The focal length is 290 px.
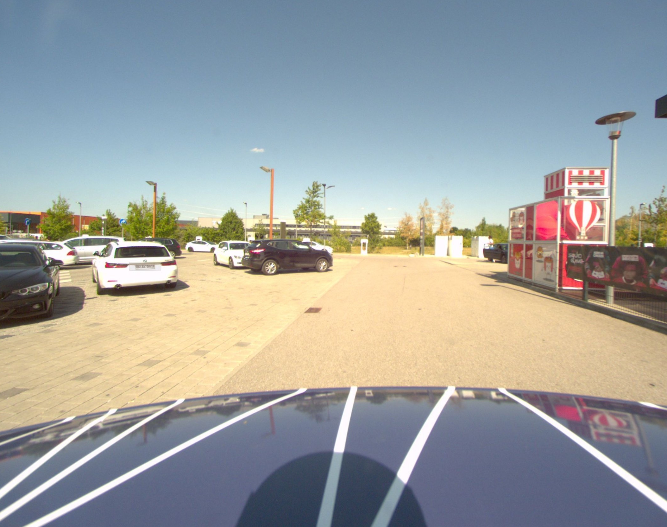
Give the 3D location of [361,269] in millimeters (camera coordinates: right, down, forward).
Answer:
(1652, 321, 16490)

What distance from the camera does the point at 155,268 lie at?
27.2 feet

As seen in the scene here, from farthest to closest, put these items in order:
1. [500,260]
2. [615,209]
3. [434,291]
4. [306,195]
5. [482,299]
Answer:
[306,195] > [500,260] > [434,291] > [482,299] > [615,209]

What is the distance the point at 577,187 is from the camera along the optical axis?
8451 mm

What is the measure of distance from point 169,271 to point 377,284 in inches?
263

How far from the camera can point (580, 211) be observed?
6.94 m

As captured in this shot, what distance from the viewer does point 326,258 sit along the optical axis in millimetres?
14189

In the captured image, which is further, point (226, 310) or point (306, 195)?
point (306, 195)

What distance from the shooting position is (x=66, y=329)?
18.9 feet

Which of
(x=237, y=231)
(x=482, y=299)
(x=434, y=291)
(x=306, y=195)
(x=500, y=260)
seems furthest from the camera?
(x=237, y=231)

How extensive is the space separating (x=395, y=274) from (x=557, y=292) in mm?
7384

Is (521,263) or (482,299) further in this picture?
(521,263)

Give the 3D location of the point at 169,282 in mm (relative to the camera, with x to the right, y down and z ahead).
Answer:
(-4568, 519, 8548)

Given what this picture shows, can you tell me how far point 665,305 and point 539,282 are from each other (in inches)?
157

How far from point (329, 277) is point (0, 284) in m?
9.40

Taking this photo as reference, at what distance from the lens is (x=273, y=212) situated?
1819 centimetres

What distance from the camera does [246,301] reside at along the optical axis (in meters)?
8.21

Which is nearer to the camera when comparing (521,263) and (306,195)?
(521,263)

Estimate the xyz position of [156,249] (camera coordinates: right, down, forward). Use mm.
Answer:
(-5053, -437, 8713)

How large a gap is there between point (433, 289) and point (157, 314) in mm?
7731

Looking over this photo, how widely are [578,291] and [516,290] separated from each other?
1.73m

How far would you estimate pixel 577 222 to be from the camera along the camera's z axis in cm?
699

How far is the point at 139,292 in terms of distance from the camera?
31.3 feet
